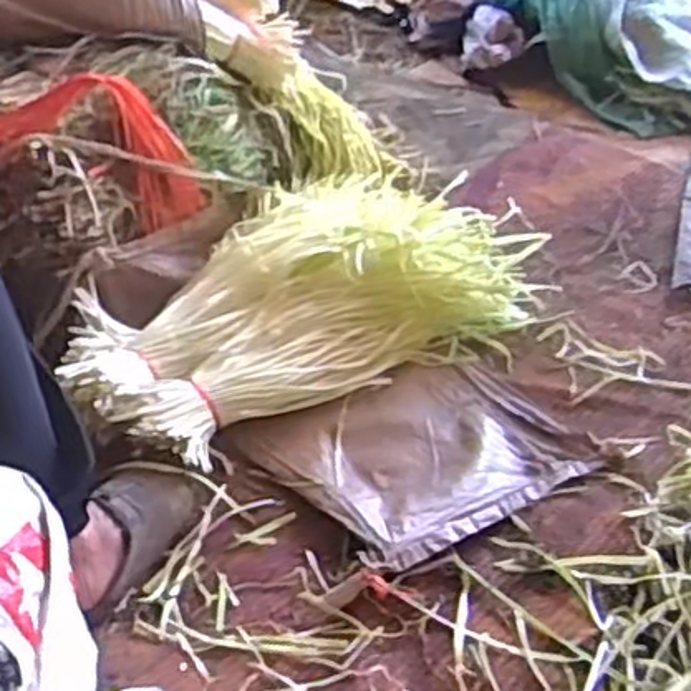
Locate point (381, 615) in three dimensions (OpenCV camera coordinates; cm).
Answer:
(3.8, 28.3, 106.8)

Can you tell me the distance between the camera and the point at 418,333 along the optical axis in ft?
4.553

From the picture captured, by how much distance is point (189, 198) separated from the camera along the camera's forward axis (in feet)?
4.660

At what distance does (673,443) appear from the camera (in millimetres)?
1297

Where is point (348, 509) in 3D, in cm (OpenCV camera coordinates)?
(0.4, 18.5, 116.0)

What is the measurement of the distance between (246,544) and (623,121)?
1.240 m

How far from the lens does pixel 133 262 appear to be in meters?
1.372

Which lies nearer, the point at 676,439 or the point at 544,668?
the point at 544,668

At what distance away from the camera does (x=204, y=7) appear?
1521mm

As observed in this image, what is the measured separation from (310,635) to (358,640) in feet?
0.163

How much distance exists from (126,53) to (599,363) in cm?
75.1

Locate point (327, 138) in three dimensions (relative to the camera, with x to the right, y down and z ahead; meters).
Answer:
(-0.028, -0.308, 1.624)

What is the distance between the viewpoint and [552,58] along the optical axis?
2120 millimetres

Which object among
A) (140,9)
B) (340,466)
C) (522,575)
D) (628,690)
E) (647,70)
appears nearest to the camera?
(628,690)

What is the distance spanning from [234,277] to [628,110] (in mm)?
1020

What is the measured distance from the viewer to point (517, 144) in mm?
1870

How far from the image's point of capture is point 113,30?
56.32 inches

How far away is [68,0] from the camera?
140.3 centimetres

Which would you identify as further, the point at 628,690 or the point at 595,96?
the point at 595,96

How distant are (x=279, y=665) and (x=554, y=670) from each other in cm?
27.2

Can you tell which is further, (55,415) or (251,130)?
(251,130)

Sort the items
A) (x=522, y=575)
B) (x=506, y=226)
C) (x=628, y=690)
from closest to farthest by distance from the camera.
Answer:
(x=628, y=690) → (x=522, y=575) → (x=506, y=226)

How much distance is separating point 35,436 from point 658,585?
655 mm
